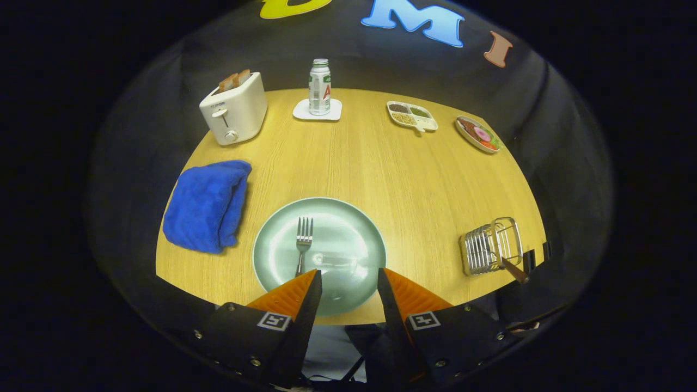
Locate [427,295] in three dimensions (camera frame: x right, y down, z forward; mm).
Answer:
(50, 74, 92)

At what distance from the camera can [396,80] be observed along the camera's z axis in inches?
19.96

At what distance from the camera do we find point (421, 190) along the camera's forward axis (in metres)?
0.335

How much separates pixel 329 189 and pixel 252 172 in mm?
170

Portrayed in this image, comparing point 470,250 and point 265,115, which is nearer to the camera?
point 470,250

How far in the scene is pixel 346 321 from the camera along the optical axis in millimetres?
195

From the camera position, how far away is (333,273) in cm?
23.7

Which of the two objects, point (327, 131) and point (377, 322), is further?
point (327, 131)

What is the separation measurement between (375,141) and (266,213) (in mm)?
300

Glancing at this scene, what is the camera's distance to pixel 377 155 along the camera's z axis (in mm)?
374

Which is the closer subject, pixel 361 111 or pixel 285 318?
pixel 285 318

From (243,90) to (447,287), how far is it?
57.6 cm

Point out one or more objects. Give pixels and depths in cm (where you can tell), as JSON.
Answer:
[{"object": "bench", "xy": [381, 174], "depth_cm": 34.7}, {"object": "dark handle", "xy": [514, 270]}]

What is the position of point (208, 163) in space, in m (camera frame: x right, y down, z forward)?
(-0.354, -0.099, 0.309)

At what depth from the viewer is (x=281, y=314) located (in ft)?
0.235

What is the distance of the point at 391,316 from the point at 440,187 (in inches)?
12.98

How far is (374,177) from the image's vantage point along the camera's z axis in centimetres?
34.1

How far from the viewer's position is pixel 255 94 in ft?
0.948
